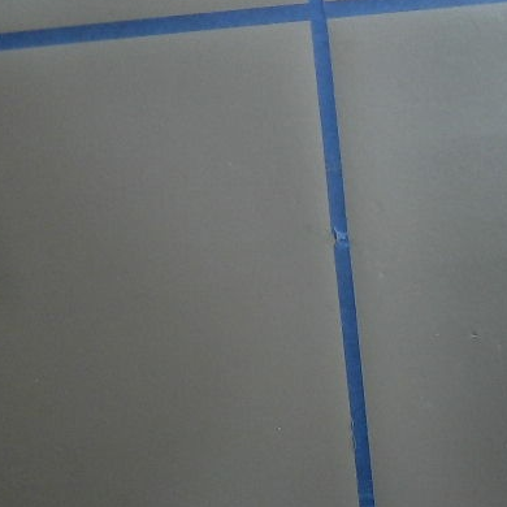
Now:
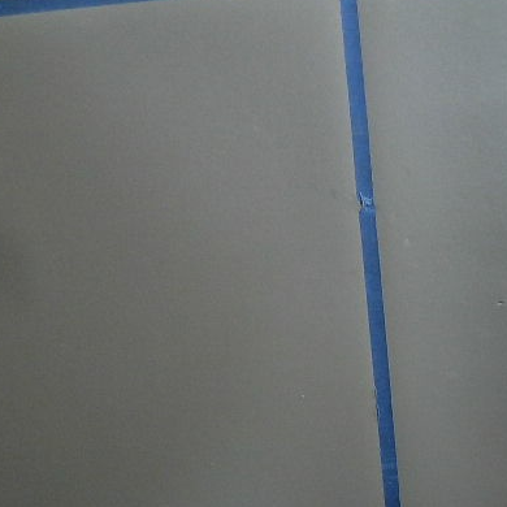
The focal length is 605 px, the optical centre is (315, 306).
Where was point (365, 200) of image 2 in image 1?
[340, 235]
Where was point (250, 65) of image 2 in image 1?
[223, 102]
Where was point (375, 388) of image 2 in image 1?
[350, 419]
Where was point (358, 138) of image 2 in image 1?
[331, 173]
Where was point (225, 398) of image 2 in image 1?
[202, 431]
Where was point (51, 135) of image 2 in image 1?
[24, 172]
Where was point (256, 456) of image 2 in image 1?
[234, 489]
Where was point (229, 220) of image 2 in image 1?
[204, 255]
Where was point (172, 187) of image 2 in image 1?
[146, 223]
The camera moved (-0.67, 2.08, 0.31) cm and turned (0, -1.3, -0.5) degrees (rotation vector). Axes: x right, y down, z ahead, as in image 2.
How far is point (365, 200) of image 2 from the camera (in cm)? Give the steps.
Match in image 1: (340, 235)
Lens distortion: small
Without the rotation = (340, 235) rotated by (0, 1.3, 0.5) degrees = (354, 235)
Parallax in y = 235 − 200 = 35 px
Pixels from centre = 235 − 306 = -71 px
Depth = (focal length × move down − pixels from centre × move ahead) / parallax = (605 × 2.08 − (-71) × 0.31) / 35 = (1258.4 − (-22.01)) / 35 = 1280.41 / 35 = 36.6 cm
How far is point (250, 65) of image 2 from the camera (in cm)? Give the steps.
Match in image 1: (223, 102)
Lens distortion: small
Without the rotation = (223, 102) rotated by (0, 1.3, 0.5) degrees = (239, 102)
Parallax in y = 102 − 65 = 37 px
Pixels from centre = 102 − 306 = -204 px
Depth = (focal length × move down − pixels from centre × move ahead) / parallax = (605 × 2.08 − (-204) × 0.31) / 37 = (1258.4 − (-63.24)) / 37 = 1321.64 / 37 = 35.7 cm
